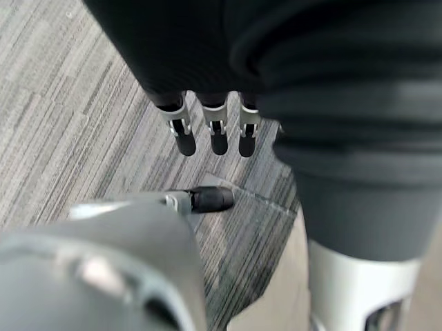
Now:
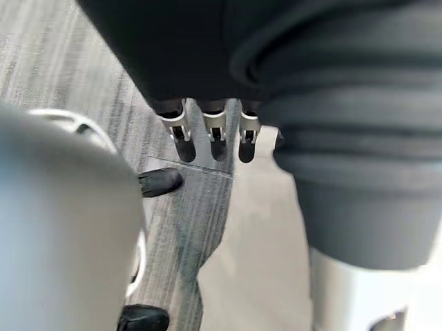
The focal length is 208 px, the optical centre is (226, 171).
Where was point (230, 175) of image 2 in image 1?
[283, 208]
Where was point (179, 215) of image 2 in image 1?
[221, 237]
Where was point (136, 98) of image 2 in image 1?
hidden
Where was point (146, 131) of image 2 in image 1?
[209, 145]
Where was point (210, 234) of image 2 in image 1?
[248, 268]
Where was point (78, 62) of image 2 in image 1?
hidden
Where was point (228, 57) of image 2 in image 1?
on the gripper
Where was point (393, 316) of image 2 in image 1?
on the gripper
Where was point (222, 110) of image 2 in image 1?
on the gripper
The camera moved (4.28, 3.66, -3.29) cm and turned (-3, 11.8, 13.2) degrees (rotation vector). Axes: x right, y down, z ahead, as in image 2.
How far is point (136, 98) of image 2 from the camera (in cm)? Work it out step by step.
Match in image 1: hidden, so can't triangulate
Estimated depth ≈ 55.9 cm
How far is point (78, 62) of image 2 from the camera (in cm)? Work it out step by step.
Match in image 1: hidden, so can't triangulate
Estimated depth ≈ 53.8 cm
